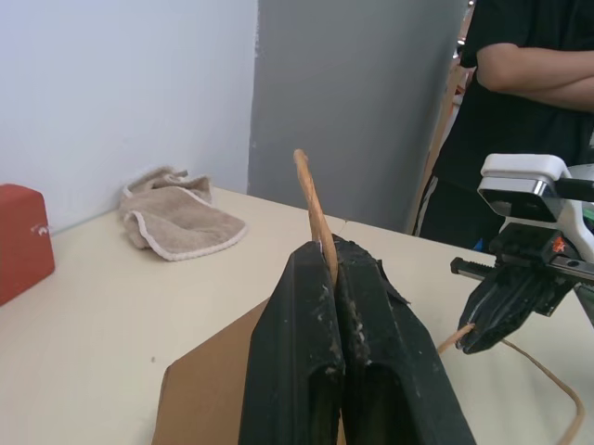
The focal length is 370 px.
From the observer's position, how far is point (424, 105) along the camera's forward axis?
1003 mm

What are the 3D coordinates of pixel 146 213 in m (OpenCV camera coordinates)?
(-0.240, -0.019, 0.599)

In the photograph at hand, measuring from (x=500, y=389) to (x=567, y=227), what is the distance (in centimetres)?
22.1

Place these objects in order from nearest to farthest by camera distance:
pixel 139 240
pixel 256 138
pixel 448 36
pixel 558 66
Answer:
pixel 139 240 < pixel 558 66 < pixel 448 36 < pixel 256 138

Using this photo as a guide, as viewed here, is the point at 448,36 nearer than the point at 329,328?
No

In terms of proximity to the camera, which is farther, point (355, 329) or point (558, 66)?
point (558, 66)

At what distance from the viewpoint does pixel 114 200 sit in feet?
2.280

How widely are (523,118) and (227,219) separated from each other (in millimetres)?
708

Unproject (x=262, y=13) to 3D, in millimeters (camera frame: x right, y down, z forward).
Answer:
(-86, -562, 975)

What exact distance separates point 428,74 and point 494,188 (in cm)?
84.2

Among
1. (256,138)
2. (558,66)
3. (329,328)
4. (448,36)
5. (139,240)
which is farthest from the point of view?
(256,138)

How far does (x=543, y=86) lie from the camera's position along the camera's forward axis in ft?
2.516

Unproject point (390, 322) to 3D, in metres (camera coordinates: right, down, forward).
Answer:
(0.016, 0.016, 0.063)

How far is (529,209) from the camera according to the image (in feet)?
0.792

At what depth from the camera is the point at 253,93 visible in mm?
1077

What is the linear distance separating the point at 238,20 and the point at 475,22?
1.801 ft

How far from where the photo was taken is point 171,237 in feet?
1.910

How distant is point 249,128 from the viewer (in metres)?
1.133

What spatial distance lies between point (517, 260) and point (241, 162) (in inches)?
38.52

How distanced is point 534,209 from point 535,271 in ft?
0.141

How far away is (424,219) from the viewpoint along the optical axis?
3.311 feet

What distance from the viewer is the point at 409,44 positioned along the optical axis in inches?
37.03

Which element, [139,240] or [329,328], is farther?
[139,240]
